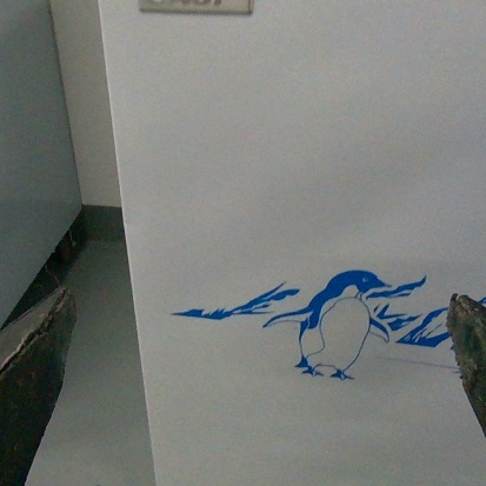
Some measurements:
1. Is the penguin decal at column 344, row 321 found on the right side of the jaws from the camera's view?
yes
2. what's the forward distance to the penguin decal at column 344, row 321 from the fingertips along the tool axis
210 millimeters
